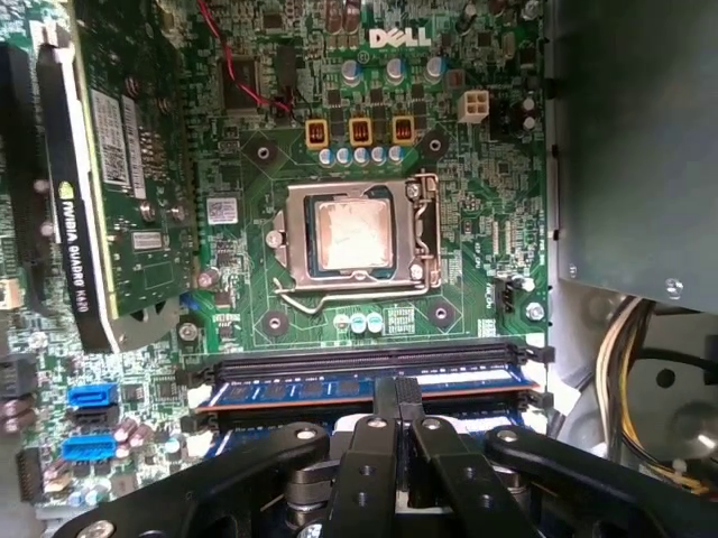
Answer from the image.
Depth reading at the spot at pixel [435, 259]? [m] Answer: 0.198 meters.
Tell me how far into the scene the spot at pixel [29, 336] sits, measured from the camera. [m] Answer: 0.195 meters.
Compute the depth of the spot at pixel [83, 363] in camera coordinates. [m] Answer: 0.199 meters.
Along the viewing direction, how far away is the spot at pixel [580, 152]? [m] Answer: 0.185 meters.
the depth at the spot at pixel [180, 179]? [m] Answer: 0.176 meters.
